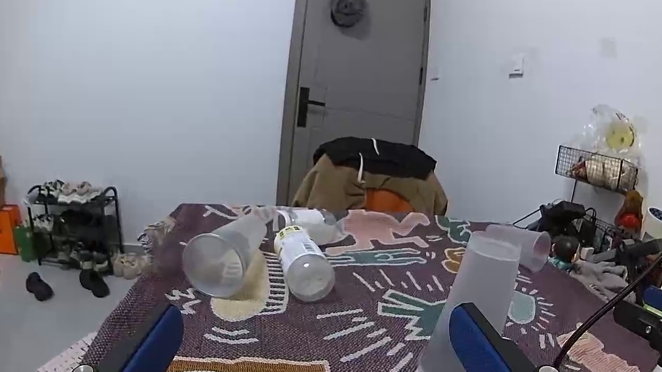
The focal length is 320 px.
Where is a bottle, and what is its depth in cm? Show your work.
Location: (307, 271)
Edges: (284, 275), (321, 251)
Apparent size = sqrt((321 - 284)^2 + (275 - 251)^2) = 44 px
Actual size ≈ 5.8 cm
Depth = focal length * actual size / apparent size = 320 * 5.8 / 44 = 42.2 cm
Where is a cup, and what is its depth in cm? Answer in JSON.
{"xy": [486, 280], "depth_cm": 24.4}
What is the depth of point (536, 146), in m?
1.033
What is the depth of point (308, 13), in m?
1.631
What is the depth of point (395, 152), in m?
1.295
